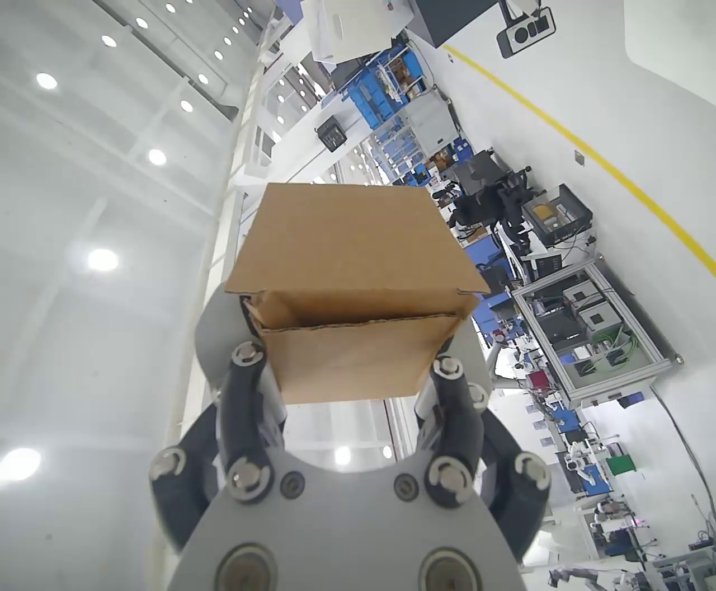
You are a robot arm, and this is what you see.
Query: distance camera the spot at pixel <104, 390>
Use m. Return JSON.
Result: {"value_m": 4.2}
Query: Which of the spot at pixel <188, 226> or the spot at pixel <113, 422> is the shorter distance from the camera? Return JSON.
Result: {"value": "spot at pixel <113, 422>"}
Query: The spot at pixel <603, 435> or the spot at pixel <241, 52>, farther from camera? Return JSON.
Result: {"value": "spot at pixel <241, 52>"}
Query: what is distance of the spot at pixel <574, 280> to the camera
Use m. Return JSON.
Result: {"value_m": 2.7}
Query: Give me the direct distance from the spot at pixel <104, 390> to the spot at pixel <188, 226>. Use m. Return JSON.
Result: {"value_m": 3.9}
